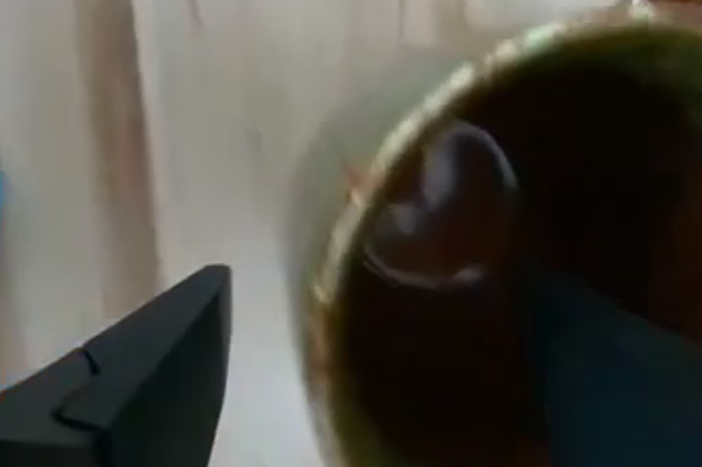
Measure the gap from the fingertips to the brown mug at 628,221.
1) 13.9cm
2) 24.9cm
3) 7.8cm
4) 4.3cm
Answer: 3
